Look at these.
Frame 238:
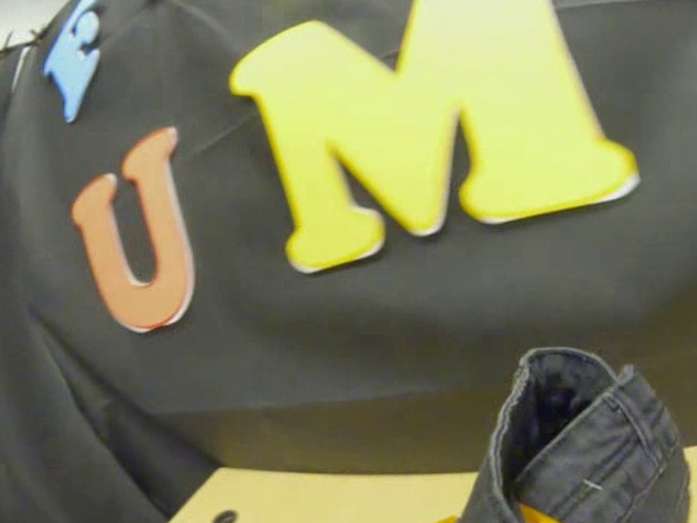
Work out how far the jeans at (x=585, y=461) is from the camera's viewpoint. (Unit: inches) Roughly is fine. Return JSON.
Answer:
{"estimate_in": 5}
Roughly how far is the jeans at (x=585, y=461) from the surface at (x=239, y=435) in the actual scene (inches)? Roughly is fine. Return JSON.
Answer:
{"estimate_in": 24}
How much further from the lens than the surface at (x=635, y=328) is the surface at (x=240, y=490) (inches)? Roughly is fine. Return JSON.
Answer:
{"estimate_in": 12}
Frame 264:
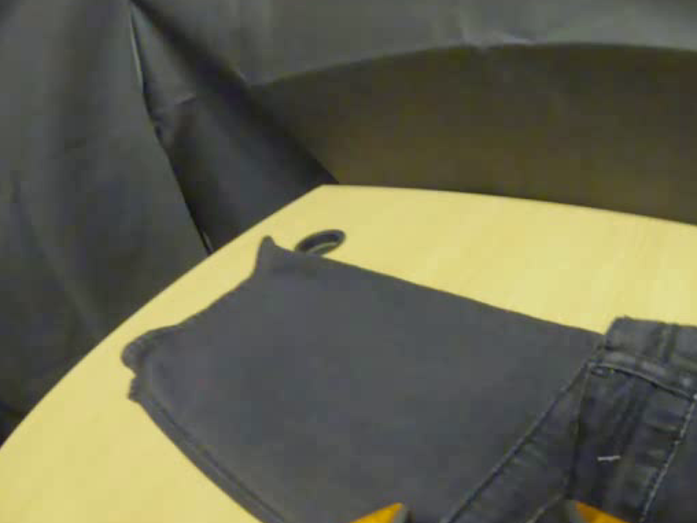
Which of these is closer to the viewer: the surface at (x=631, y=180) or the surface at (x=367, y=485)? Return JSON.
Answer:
{"estimate": "surface at (x=367, y=485)"}
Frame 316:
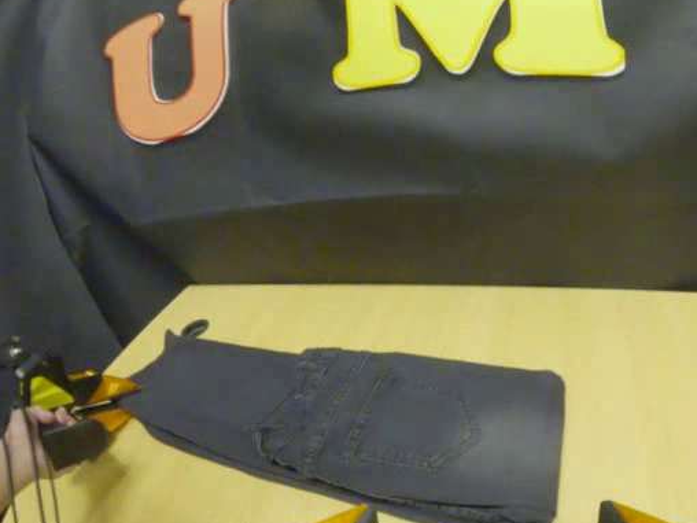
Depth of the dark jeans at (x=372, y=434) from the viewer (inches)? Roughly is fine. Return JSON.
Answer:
{"estimate_in": 16}
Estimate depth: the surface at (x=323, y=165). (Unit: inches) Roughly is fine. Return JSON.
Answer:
{"estimate_in": 23}
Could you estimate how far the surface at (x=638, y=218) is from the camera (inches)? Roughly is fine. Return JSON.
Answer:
{"estimate_in": 19}
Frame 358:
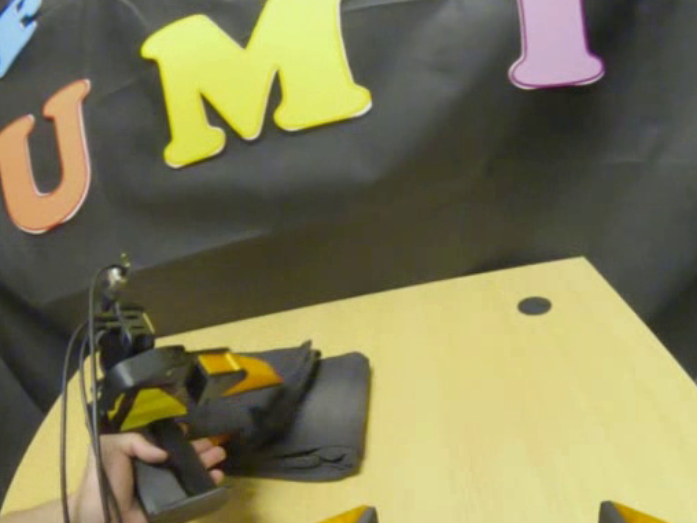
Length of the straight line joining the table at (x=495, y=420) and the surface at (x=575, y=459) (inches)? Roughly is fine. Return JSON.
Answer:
{"estimate_in": 4}
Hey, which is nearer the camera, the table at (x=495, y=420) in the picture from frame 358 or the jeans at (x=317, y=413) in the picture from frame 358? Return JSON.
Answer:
{"estimate": "table"}
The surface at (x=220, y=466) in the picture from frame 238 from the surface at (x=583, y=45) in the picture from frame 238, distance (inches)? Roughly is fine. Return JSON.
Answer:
{"estimate_in": 35}
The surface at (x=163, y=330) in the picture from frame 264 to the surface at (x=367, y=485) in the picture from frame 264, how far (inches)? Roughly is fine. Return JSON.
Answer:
{"estimate_in": 10}
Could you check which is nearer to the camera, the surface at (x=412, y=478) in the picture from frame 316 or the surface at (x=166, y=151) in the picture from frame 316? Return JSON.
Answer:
{"estimate": "surface at (x=412, y=478) in the picture from frame 316"}
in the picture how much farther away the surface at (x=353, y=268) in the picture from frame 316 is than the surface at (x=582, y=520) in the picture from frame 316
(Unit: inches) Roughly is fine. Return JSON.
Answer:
{"estimate_in": 16}
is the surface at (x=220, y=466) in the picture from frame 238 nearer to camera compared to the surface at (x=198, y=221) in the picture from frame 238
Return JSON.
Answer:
{"estimate": false}
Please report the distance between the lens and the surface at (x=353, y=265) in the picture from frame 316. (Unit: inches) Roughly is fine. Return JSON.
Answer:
{"estimate_in": 27}
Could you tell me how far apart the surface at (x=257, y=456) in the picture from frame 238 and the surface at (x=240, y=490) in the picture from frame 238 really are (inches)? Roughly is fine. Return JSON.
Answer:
{"estimate_in": 3}
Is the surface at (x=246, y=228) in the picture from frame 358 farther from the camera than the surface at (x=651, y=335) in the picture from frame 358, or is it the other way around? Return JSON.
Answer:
{"estimate": "surface at (x=246, y=228) in the picture from frame 358"}
